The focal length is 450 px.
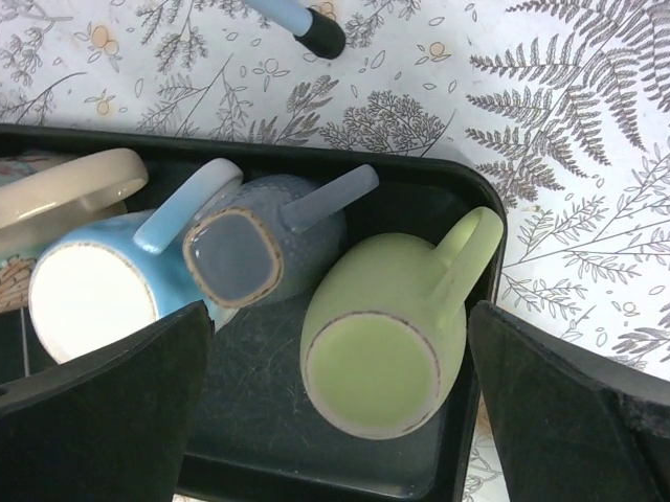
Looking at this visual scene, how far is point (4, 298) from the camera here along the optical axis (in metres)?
0.23

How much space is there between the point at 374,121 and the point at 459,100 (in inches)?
1.88

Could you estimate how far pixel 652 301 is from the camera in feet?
0.82

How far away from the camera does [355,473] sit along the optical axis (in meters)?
0.31

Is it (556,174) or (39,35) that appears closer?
(556,174)

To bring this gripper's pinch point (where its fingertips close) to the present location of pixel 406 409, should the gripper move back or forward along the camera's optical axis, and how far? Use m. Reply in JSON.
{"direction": "forward", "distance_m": 0.029}

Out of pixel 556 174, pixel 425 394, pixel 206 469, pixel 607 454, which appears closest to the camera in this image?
pixel 607 454

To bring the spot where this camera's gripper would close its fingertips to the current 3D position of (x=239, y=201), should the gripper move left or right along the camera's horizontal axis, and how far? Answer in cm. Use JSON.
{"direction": "left", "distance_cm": 4.3}

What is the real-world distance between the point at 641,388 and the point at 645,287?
0.21 metres

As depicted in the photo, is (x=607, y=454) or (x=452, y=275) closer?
(x=607, y=454)

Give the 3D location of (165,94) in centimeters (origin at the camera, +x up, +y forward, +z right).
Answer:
(9.7, 28.1, -10.4)

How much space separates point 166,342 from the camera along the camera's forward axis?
0.366 feet

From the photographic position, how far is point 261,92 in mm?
269

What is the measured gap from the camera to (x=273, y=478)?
31.6 cm

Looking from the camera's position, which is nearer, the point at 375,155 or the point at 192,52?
the point at 375,155

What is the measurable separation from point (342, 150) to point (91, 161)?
0.13 meters

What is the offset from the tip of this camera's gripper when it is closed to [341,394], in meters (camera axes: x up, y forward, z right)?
(-0.038, 0.033, 0.001)

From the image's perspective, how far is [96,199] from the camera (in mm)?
267

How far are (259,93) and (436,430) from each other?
23.7 cm

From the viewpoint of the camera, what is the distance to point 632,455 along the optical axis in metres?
0.06

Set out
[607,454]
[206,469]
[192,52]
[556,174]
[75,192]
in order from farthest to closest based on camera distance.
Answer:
[206,469] → [192,52] → [556,174] → [75,192] → [607,454]

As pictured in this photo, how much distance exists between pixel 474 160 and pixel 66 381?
0.738 feet

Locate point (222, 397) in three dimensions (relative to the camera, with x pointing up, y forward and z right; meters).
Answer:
(-0.103, 0.316, -0.079)

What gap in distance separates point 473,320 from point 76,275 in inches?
7.07

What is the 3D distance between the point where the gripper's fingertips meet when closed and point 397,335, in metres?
0.03

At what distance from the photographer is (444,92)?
0.816 feet

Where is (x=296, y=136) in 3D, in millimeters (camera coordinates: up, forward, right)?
(68, 270, -22)
